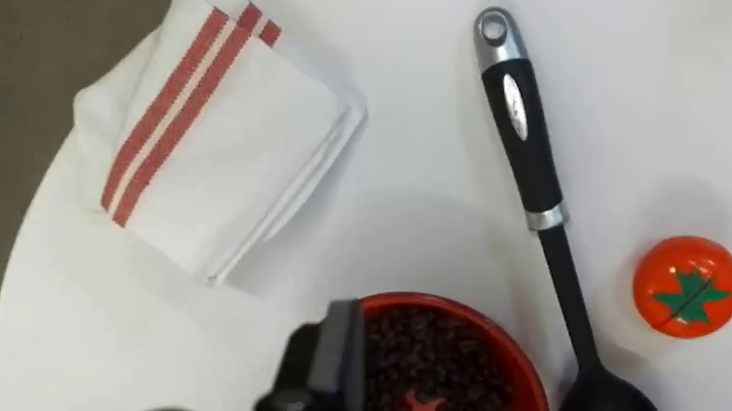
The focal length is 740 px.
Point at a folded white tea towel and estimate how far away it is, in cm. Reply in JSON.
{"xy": [240, 142], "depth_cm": 44.0}
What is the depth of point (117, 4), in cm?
129.5
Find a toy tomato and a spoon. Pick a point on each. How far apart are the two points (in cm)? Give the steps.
Toy tomato: at (687, 286), depth ≈ 41.1 cm
Spoon: at (565, 294), depth ≈ 44.2 cm
Offset across the image ≈ 6.2 cm
Depth offset = 44.2 − 41.1 = 3.1 cm
Straight-line distance = √(offset across the image² + depth offset²) = √(6.2² + 3.1²) = 6.9 cm
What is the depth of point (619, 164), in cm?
44.6
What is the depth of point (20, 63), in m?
1.361
